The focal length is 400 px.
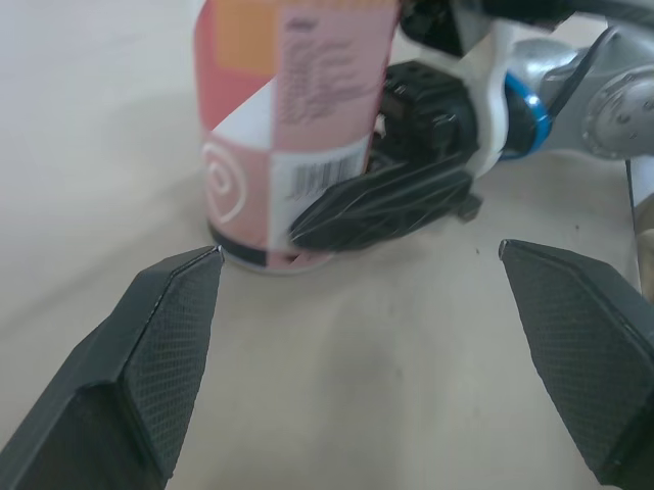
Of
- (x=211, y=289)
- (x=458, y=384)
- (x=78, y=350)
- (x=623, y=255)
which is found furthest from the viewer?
(x=623, y=255)

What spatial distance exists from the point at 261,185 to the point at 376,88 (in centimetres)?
5.1

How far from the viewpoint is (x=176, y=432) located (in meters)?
0.07

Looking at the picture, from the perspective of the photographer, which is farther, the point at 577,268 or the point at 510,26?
the point at 510,26

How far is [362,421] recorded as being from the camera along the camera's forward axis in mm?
133

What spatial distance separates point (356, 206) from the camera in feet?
0.47

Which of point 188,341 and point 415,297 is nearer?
point 188,341

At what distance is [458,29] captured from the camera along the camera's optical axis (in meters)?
0.16

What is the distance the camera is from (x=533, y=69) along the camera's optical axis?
8.08 inches

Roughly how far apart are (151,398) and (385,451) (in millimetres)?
90

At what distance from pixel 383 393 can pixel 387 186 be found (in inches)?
2.96

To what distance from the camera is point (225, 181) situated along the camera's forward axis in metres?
0.14

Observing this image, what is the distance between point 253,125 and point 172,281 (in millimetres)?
70

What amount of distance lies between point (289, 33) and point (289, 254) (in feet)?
0.26

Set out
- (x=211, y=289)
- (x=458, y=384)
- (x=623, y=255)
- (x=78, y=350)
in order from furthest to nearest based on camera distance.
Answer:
1. (x=623, y=255)
2. (x=458, y=384)
3. (x=211, y=289)
4. (x=78, y=350)

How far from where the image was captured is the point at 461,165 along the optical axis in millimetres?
167

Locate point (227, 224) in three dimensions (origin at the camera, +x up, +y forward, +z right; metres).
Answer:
(0.007, 0.157, -0.040)

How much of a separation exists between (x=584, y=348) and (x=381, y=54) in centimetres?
9.9

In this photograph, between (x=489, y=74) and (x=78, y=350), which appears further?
(x=489, y=74)

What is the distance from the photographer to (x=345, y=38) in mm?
112

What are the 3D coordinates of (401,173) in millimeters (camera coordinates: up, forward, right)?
(27, 156, 27)

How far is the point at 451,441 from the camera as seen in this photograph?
0.430ft

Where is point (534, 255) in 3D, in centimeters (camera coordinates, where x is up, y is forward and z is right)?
(-0.3, 8.7, 4.5)
